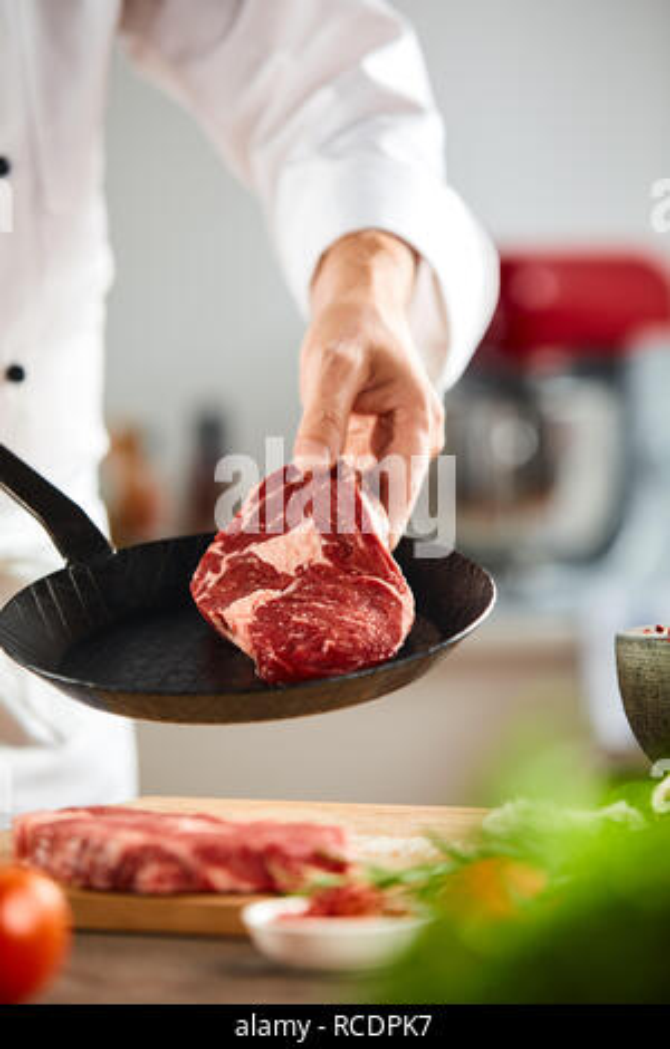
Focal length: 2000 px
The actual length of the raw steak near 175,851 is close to 19.0 centimetres.
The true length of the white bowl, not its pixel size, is 8.1 centimetres.
